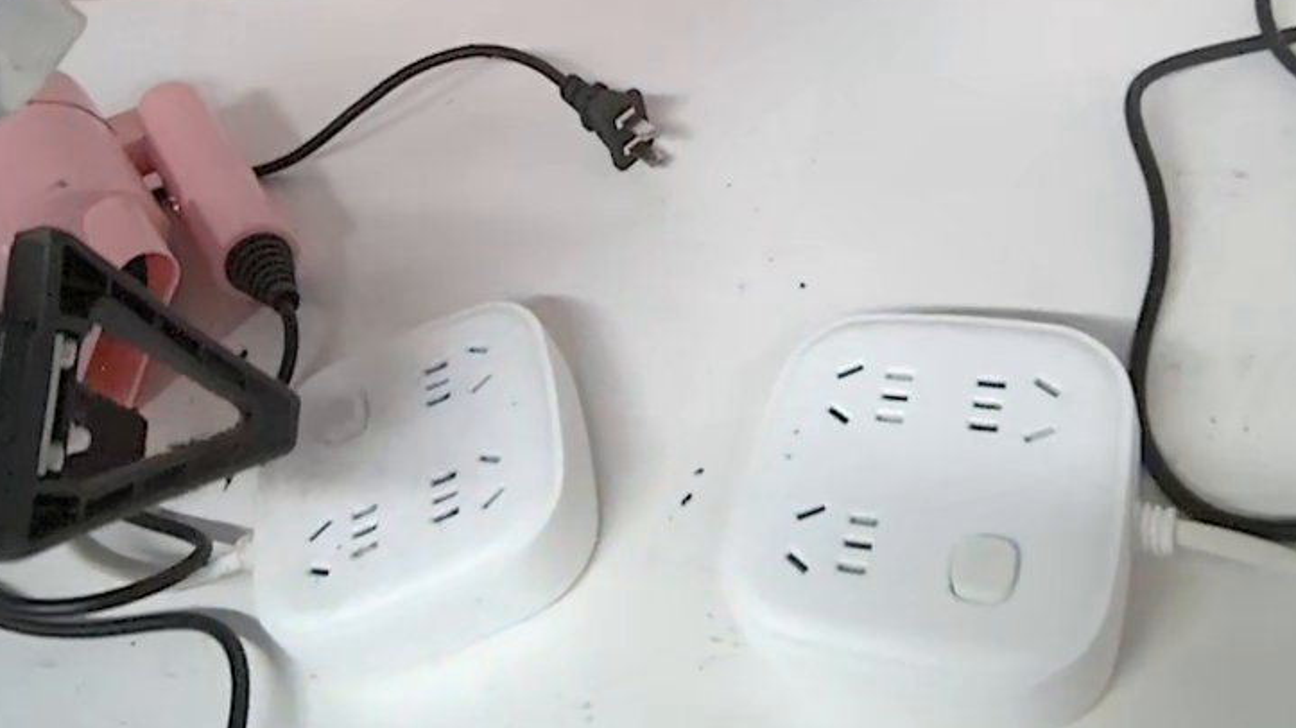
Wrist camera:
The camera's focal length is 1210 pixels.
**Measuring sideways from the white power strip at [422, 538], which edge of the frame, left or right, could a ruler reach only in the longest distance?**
right

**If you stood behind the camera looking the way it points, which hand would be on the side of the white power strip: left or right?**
left

